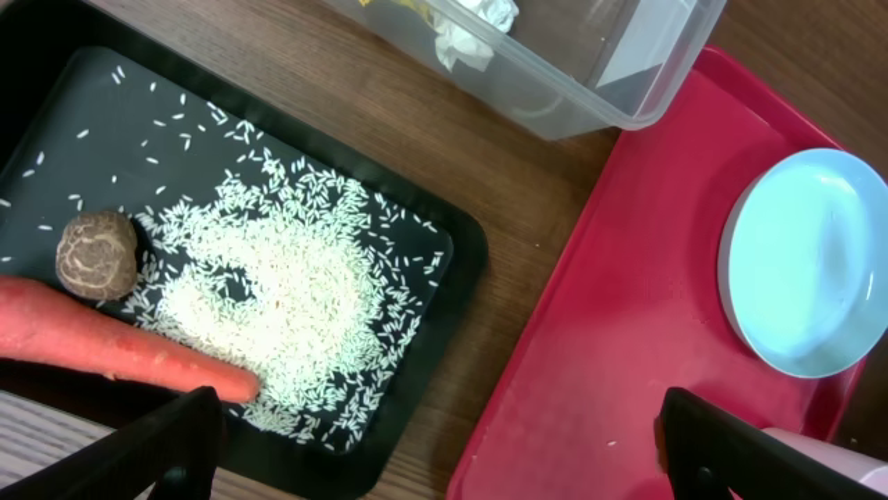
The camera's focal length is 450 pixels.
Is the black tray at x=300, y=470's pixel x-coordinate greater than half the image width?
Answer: No
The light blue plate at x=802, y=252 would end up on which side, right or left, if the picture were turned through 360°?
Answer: Right
